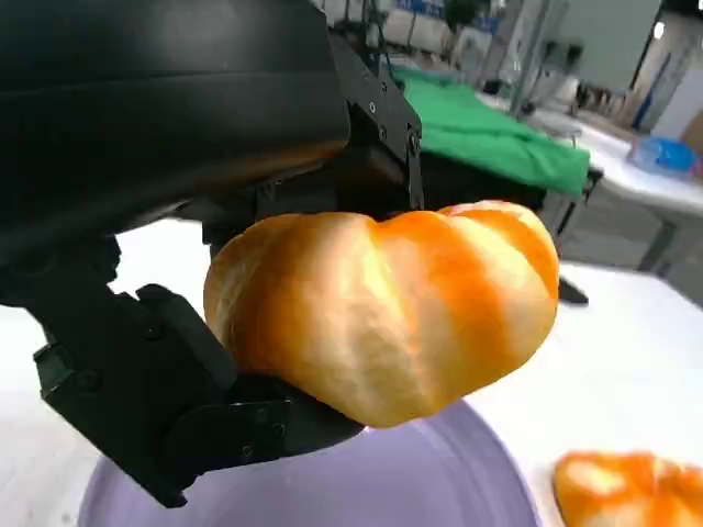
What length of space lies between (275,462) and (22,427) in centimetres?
12.8

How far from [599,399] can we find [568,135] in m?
0.903

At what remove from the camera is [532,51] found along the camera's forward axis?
1.117m

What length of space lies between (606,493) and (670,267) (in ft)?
2.951

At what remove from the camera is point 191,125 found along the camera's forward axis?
6.1 cm

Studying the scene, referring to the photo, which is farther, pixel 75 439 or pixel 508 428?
pixel 508 428

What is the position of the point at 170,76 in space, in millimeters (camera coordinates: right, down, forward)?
(-26, -26, 59)

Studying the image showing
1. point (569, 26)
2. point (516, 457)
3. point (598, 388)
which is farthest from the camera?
point (569, 26)

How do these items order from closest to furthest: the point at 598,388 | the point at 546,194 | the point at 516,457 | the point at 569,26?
the point at 516,457, the point at 598,388, the point at 546,194, the point at 569,26

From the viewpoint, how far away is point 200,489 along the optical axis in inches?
8.01

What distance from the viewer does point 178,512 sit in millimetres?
192

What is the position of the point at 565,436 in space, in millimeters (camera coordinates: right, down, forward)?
(140, 116, 290)

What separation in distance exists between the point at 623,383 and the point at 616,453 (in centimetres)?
11.9

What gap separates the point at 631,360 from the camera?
1.282ft

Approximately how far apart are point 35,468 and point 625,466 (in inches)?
12.01

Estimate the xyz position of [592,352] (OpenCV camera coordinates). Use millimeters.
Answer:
(213, 80, 390)

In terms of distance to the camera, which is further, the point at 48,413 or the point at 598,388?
the point at 598,388

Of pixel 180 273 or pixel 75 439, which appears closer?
pixel 75 439

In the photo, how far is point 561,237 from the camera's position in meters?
0.766

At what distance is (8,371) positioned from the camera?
24.2cm

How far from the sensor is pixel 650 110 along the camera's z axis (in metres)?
4.024

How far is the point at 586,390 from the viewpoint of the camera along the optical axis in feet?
1.111

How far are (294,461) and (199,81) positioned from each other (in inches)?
8.40
